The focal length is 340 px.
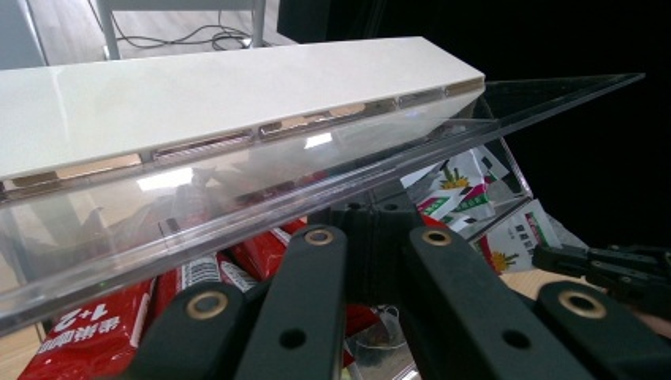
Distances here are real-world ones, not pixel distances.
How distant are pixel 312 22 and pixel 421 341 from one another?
185.7 centimetres

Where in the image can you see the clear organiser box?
[236, 214]

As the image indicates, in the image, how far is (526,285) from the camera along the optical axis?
0.454 meters

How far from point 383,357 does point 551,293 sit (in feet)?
0.780

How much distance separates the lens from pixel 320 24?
5.457 ft

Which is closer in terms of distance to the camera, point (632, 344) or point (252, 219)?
point (632, 344)

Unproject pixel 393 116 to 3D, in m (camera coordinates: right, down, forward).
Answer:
(0.033, -0.042, 0.195)

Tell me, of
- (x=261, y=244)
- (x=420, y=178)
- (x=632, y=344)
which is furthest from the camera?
(x=420, y=178)

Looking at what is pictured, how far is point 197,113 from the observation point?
14.2cm

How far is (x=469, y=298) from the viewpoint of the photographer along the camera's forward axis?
0.188 feet

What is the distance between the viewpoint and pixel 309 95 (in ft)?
0.563

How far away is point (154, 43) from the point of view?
6.149 ft

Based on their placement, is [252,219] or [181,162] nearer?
[252,219]

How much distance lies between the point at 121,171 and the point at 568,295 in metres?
0.136

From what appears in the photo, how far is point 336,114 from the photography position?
6.93 inches

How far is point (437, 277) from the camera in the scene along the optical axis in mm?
63

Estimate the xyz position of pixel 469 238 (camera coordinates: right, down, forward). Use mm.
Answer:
(78, 28, 200)

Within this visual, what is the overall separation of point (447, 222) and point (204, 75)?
155 mm
